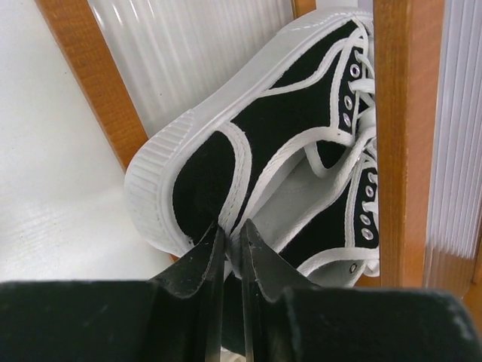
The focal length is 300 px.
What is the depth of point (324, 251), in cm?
17.5
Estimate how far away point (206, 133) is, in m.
0.14
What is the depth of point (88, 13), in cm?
13.7
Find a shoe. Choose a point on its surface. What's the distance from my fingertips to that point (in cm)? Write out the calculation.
Where the fingertips would meet: pixel (233, 223), depth ≈ 14.9 cm
Shoe: pixel (298, 102), depth ≈ 15.4 cm
Ahead = object depth − fingertip depth = 15.4 − 14.9 = 0.5 cm
Right of the fingertips ≈ 3.4 cm
Down from the fingertips ≈ -6.3 cm
Distance = √(ahead² + right² + down²) = √(0.5² + 3.4² + (-6.3)²) = 7.2 cm
